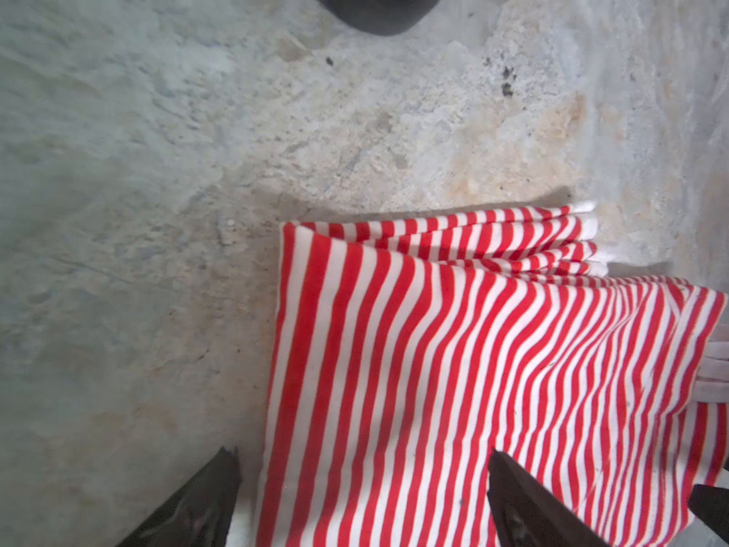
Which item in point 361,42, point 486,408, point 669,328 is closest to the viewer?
point 361,42

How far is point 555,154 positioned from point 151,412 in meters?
0.178

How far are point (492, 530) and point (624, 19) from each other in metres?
0.232

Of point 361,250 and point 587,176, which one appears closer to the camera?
point 361,250

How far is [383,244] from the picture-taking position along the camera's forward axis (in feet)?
0.348

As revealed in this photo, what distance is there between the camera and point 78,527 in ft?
0.257

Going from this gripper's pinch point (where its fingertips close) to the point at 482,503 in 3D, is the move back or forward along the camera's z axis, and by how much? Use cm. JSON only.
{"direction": "forward", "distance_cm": 3.9}

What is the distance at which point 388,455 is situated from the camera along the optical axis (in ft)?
0.346

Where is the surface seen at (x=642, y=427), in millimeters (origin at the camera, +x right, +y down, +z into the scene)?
(171, 88, 183)

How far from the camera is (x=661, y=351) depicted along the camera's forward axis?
0.577 ft

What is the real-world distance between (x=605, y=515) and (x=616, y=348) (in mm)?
97

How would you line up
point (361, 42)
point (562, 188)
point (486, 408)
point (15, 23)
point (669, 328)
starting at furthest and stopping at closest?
point (669, 328) > point (562, 188) > point (486, 408) > point (361, 42) > point (15, 23)

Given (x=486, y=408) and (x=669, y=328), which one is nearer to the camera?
(x=486, y=408)

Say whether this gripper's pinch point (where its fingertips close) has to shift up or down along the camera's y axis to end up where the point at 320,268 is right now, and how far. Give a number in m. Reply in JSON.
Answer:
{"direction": "up", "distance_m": 0.057}

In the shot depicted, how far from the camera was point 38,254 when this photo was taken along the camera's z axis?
0.239 feet

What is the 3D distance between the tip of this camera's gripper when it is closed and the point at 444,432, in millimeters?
40

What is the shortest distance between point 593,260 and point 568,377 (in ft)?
0.190

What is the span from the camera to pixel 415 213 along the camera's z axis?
0.113 m

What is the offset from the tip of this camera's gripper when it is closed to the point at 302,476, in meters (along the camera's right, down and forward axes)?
(-0.019, 0.004, 0.003)

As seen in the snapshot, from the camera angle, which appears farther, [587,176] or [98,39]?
[587,176]

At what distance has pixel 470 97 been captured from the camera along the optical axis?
4.70 inches

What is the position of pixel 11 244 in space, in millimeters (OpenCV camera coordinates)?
(-81, -6, 71)

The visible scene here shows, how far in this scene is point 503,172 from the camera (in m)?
0.129

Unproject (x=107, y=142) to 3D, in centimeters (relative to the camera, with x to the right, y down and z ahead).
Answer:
(-6.3, -3.0, 7.7)

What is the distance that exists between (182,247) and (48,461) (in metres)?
0.060

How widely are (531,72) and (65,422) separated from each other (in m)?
0.192

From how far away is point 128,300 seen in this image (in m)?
0.080
